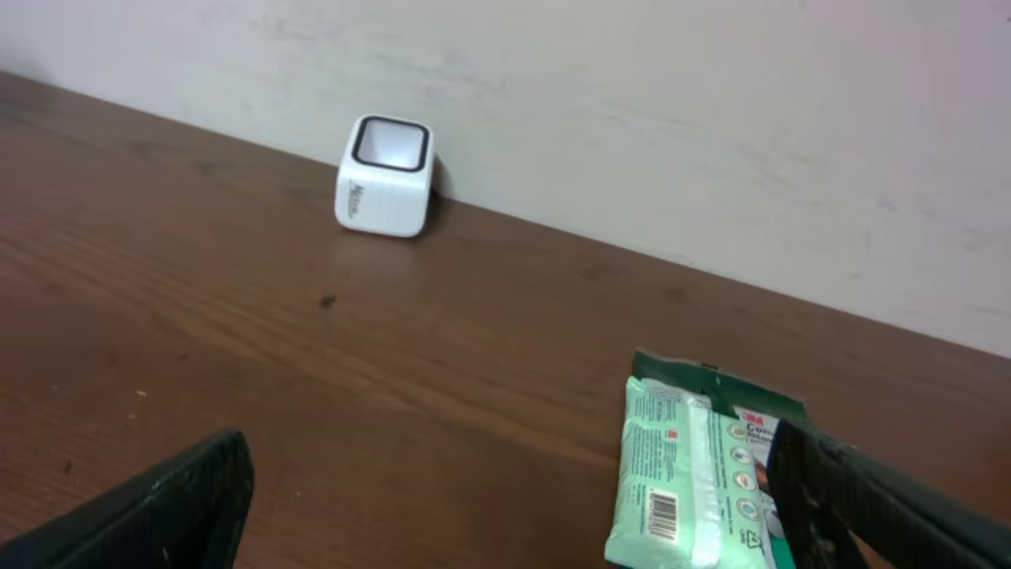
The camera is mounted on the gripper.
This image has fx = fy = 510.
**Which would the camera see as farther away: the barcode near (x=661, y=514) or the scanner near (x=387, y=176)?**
scanner

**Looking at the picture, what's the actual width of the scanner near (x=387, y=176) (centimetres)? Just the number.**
8.8

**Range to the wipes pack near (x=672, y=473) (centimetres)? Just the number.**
28.8

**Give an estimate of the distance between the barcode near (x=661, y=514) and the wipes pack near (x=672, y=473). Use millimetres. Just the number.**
30

